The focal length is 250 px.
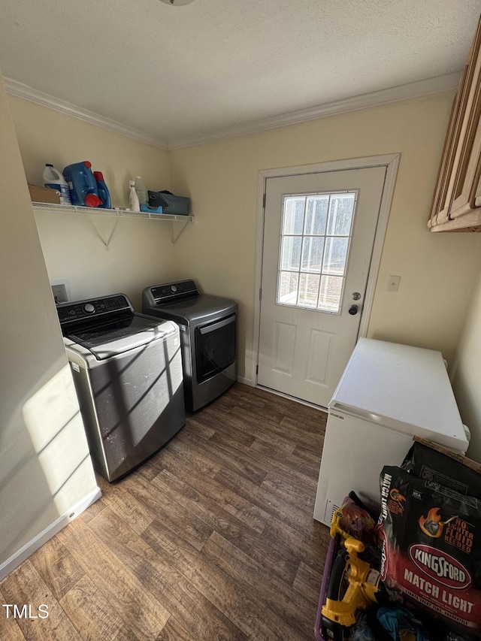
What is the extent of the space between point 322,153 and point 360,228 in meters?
0.61

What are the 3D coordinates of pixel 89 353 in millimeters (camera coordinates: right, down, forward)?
(-815, 178, 1364)

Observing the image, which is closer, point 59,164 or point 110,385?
point 110,385

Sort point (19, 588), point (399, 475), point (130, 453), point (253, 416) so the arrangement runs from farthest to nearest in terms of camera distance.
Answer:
point (253, 416), point (130, 453), point (19, 588), point (399, 475)

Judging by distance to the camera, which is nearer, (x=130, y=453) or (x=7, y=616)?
(x=7, y=616)

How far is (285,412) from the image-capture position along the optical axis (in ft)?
7.57

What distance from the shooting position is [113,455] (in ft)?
5.13

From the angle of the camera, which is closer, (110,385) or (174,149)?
(110,385)

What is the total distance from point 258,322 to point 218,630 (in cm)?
190

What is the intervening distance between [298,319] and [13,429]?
6.36ft

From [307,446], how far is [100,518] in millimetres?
1412

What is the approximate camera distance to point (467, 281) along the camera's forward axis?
5.13 ft

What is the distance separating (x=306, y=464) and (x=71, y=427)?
1507mm

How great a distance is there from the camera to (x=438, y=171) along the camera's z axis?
4.89 feet

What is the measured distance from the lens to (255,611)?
42.8 inches

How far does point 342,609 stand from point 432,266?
5.89 feet

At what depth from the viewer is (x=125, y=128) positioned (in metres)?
2.08

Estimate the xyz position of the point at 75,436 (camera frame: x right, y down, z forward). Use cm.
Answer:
(-90, 64, 138)

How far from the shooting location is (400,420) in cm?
107

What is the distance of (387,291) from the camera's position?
182 centimetres

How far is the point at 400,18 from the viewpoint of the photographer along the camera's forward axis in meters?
1.02

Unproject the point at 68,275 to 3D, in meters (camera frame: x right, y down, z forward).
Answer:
(-1.32, -0.35, 1.94)

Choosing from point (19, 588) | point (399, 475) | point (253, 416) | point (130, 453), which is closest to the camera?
point (399, 475)
